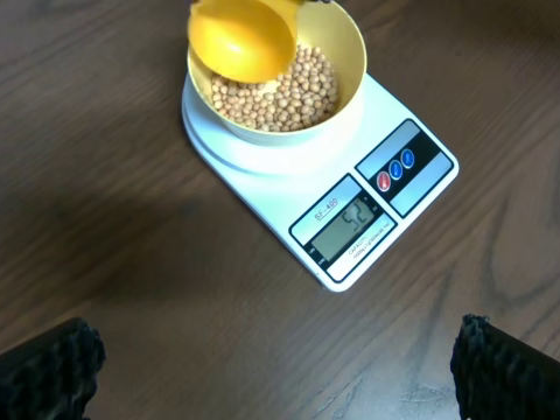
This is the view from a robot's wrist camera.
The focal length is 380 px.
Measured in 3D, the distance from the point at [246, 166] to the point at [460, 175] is 0.18 metres.
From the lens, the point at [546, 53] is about 0.37 metres away.
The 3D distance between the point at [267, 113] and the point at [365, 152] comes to 0.08 metres.
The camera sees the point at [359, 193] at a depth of 0.29 metres.
